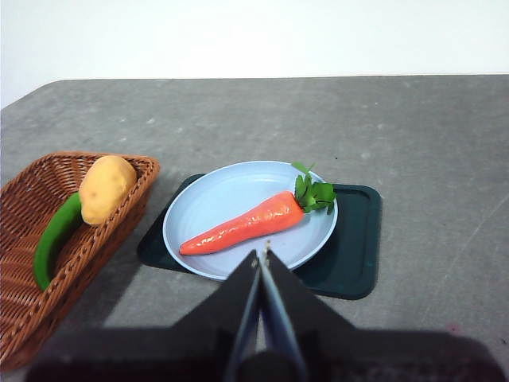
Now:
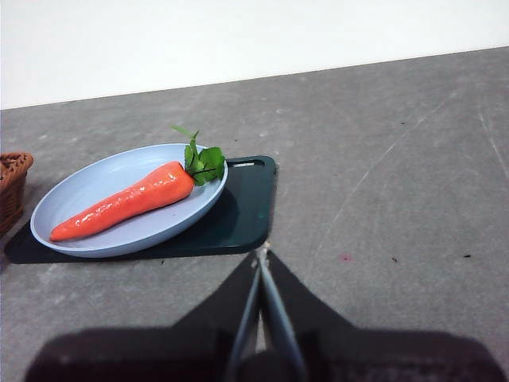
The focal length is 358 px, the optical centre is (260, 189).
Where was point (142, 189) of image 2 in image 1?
[259, 218]
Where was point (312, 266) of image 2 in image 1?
hidden
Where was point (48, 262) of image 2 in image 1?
[174, 269]
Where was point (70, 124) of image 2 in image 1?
[173, 109]
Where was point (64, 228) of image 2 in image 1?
[191, 245]
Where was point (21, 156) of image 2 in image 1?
[149, 163]
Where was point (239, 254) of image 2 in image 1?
[346, 299]
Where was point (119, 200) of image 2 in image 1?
[239, 226]
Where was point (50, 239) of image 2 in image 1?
[179, 252]
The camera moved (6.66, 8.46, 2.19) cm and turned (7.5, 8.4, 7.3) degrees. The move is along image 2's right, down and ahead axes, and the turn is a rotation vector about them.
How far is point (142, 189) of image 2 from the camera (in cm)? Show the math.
In image 1: (259, 218)
Lens distortion: small
With the camera's turn undone = (259, 218) rotated by (-7.5, -8.4, -7.3) degrees = (213, 270)
Disparity in y = 270 - 189 = 81 px
Pixels from centre = 270 - 189 = 81 px
Depth = (focal length * move down - pixels from centre * move ahead) / disparity = (358 * 8.46 - 81 * 2.19) / 81 = (3028.68 - 177.39) / 81 = 2851.29 / 81 = 35.2 cm
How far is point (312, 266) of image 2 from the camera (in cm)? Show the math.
In image 1: hidden, so can't triangulate
Estimated depth ≈ 28.8 cm
